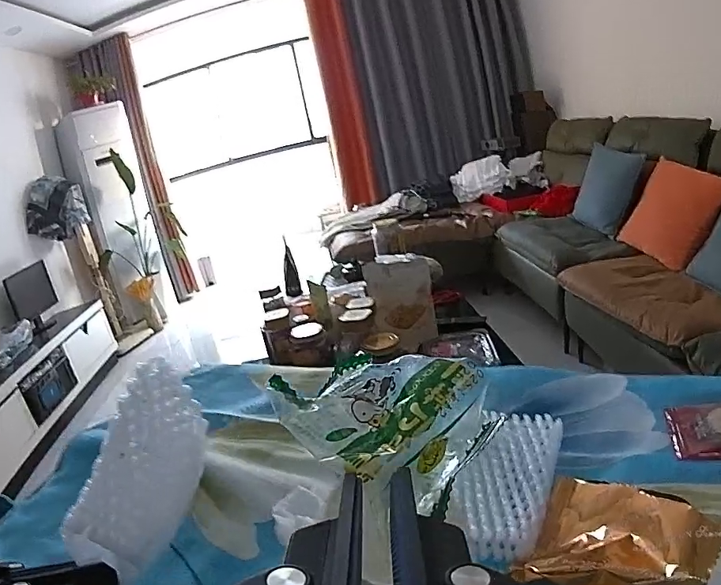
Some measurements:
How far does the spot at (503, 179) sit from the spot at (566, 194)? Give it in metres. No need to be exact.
0.55 m
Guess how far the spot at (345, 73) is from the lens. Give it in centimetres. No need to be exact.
347 cm
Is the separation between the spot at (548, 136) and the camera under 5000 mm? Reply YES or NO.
YES
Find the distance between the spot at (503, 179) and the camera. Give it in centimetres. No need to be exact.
287 cm
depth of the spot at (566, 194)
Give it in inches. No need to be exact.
94 in
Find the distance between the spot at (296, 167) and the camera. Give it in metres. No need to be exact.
4.02 m
